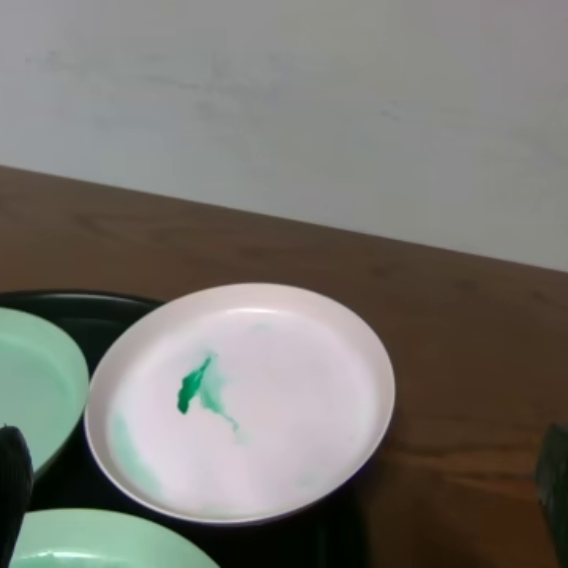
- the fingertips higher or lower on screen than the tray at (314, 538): higher
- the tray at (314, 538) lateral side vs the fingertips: right
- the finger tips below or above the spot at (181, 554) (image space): above
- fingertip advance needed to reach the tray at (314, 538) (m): 0.110
